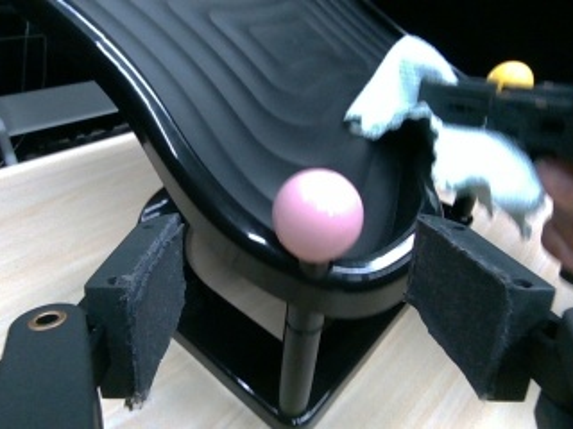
Between the surface at (6,81) and the surface at (292,124), which is further from where the shot was taken? -> The farther one is the surface at (6,81).
I'd like the distance from the camera to the surface at (122,220). -> Somewhere near 13.4 inches.
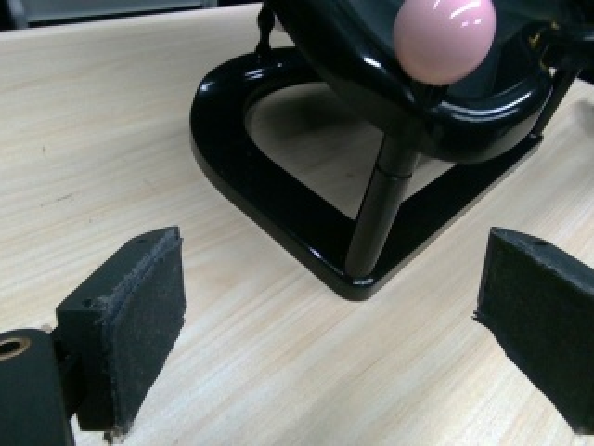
Between the surface at (78,131) and the surface at (589,103), which is further from where the shot was taken? -> The farther one is the surface at (589,103).
I'd like the distance from the camera to the surface at (463,131). -> Somewhere near 5.8 inches.
